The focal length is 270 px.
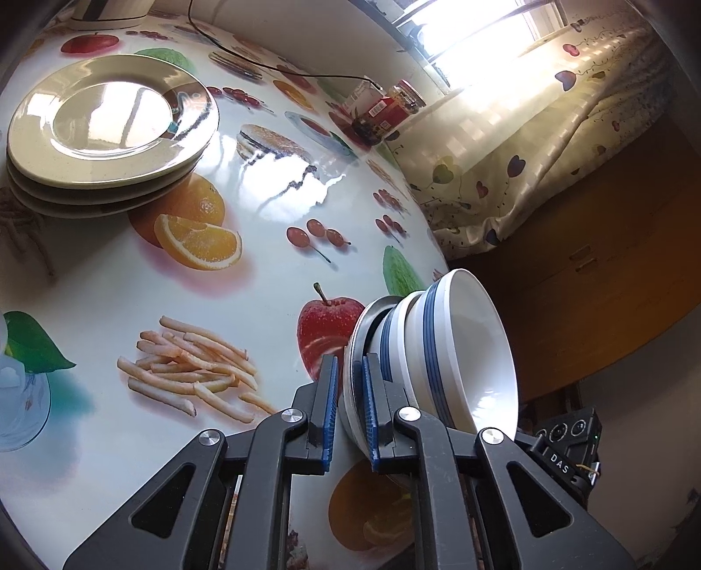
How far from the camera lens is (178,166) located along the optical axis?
0.104 meters

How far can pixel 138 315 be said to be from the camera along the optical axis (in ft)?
0.307

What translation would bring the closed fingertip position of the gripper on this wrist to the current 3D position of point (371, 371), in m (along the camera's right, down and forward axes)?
(0.010, -0.004, -0.025)

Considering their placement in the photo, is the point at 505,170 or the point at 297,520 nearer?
the point at 297,520

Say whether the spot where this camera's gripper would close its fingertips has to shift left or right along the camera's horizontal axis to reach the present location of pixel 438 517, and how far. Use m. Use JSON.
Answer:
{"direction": "right", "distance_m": 0.020}

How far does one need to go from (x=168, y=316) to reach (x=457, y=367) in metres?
0.127

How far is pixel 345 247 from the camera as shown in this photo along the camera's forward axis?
233 mm

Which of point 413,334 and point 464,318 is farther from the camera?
point 464,318

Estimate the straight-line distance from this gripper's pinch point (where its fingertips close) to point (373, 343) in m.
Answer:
0.017

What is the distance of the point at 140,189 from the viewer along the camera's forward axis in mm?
91

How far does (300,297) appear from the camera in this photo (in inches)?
6.74

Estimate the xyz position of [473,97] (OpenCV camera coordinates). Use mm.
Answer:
(297, -468, 462)

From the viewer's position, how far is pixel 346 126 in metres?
0.412

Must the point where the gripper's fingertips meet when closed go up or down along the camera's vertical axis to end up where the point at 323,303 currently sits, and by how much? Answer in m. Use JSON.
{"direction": "up", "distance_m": 0.029}

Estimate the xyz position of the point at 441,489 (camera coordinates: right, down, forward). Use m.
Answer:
(0.022, 0.046, 0.049)

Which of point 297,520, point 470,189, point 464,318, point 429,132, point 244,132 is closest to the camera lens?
point 297,520

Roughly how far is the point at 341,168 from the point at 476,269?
2.927ft

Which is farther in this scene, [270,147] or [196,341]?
[270,147]

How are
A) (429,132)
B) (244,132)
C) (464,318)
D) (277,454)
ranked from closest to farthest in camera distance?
(277,454), (464,318), (244,132), (429,132)

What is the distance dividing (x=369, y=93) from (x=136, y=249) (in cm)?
49.4

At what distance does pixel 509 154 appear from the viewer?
21.53 inches

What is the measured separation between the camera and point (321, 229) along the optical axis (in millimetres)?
218

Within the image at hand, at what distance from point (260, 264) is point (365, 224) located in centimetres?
15.2

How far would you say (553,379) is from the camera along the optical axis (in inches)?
28.87

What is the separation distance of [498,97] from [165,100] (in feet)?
2.169

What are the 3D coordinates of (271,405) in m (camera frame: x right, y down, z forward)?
(-0.039, 0.056, 0.124)

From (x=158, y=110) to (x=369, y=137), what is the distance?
15.20 inches
